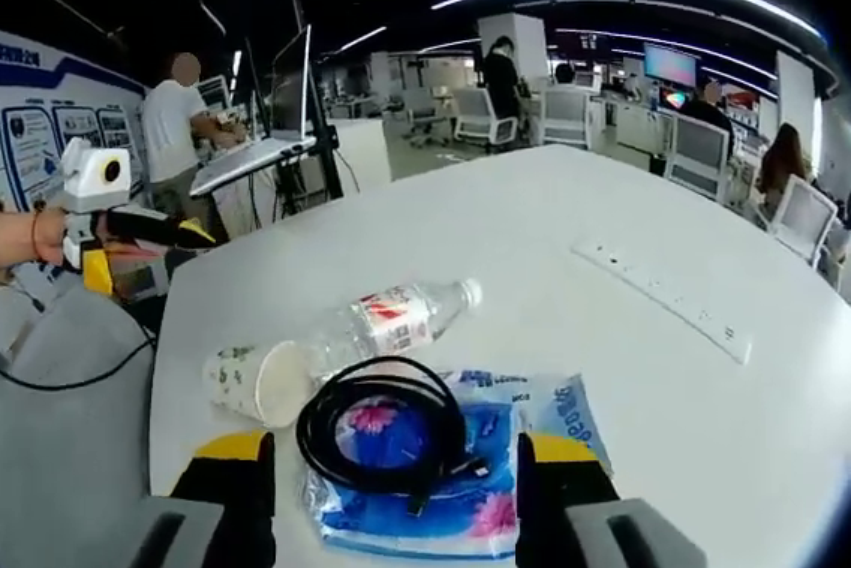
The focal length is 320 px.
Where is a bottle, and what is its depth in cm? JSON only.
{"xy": [396, 319], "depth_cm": 26.1}
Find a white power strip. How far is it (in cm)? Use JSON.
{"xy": [609, 258], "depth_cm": 35.4}
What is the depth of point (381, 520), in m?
0.156
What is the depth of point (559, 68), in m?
2.068
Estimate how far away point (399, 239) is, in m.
0.474
